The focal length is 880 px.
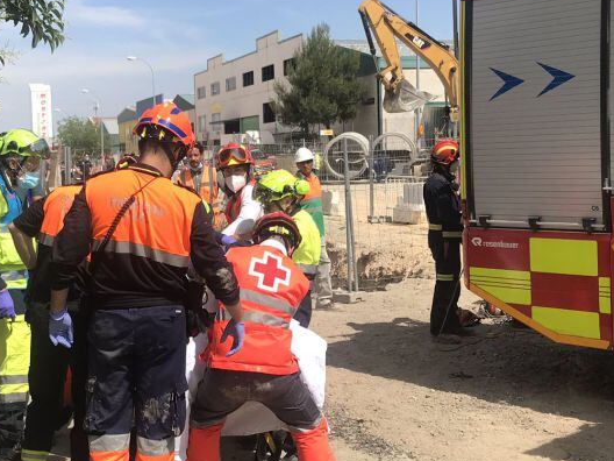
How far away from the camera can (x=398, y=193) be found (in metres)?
22.3

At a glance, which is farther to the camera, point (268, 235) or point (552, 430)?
point (552, 430)

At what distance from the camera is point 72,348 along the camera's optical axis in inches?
176

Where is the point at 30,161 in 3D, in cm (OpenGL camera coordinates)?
(-196, 49, -618)

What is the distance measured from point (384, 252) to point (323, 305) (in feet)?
11.4

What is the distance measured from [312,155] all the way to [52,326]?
6.92 m

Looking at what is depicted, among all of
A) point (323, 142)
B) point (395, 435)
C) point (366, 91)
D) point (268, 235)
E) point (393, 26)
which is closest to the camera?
point (268, 235)

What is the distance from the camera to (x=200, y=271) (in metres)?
3.86

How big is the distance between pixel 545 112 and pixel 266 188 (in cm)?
237

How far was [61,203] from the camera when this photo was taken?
181 inches

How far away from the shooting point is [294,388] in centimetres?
429

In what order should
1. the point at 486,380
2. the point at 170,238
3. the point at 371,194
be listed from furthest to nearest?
the point at 371,194 > the point at 486,380 > the point at 170,238

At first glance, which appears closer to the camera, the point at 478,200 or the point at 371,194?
the point at 478,200

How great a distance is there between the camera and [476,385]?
7098 millimetres

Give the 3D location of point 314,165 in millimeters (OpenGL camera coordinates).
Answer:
(94, 836, -11385)

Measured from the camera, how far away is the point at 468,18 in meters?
6.65

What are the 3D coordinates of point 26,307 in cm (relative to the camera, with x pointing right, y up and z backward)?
(-171, -47, -532)

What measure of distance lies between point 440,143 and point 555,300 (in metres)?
2.64

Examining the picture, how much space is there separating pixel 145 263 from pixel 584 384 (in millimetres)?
4387

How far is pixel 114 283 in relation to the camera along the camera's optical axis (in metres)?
3.73

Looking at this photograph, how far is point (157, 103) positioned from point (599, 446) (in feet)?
11.2

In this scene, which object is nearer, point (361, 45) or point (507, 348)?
point (507, 348)

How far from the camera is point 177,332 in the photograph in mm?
3835
